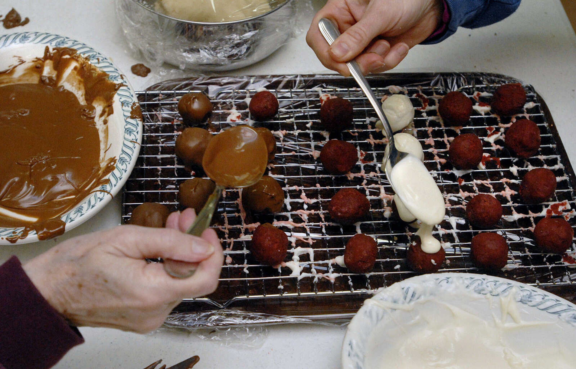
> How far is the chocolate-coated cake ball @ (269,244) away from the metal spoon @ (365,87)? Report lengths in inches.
5.3
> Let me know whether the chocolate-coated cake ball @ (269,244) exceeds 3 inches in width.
nope
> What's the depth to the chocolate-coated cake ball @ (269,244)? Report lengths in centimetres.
49.2
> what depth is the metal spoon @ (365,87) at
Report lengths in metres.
0.515
